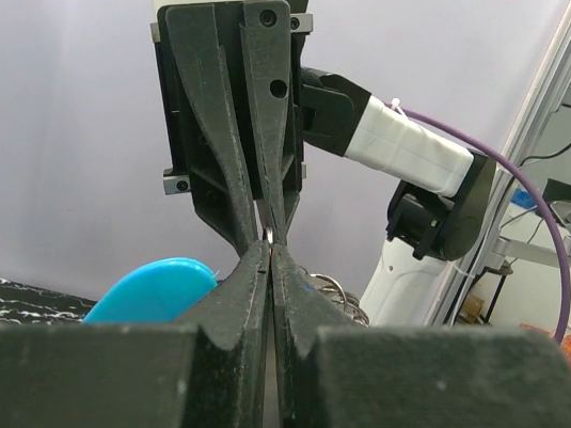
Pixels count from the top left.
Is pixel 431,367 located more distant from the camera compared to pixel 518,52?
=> nope
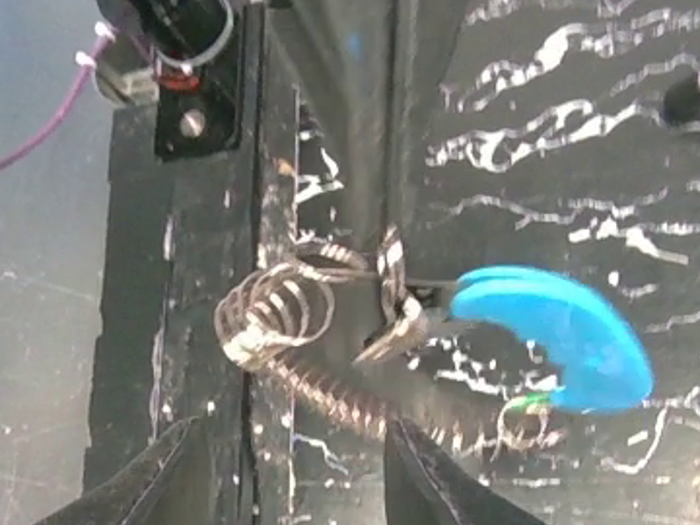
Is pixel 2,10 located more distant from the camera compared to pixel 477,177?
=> yep
